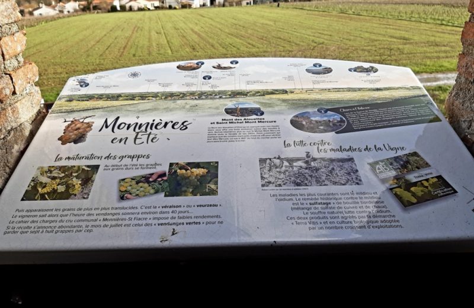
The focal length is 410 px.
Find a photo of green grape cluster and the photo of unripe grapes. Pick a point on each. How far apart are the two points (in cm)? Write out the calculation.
Photo of green grape cluster: pixel (192, 179), depth ~ 95.2 cm
Photo of unripe grapes: pixel (61, 183), depth ~ 95.5 cm
Difference across the image ~ 30.4 cm
Depth difference = 95.5 - 95.2 = 0.3 cm
Total distance = sqrt(difference across the image**2 + depth difference**2) = sqrt(30.4**2 + 0.3**2) = 30.4 cm
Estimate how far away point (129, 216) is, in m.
0.88
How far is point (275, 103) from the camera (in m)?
1.19
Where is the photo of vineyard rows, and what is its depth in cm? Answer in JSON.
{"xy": [308, 172], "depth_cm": 97.0}
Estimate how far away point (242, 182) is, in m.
0.94
